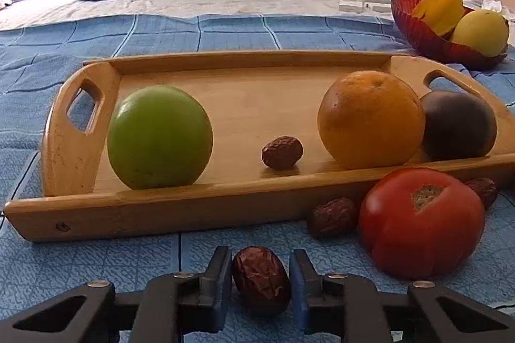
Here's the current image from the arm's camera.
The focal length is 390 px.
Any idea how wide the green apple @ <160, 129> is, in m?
Probably around 0.056 m.
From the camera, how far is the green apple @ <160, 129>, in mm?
190 mm from the camera.
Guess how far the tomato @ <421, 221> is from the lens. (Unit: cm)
That's 16.7 cm.
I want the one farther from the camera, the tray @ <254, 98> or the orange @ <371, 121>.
The tray is the farther one.
